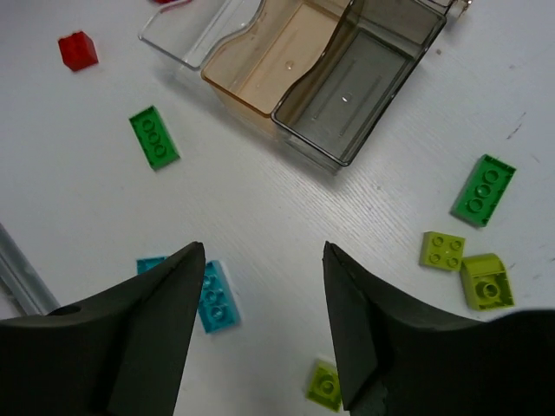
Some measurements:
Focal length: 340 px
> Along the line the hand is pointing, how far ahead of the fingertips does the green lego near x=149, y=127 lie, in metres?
That'd be 0.221 metres.
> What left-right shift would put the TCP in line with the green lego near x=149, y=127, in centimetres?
13.4 centimetres left, roughly.
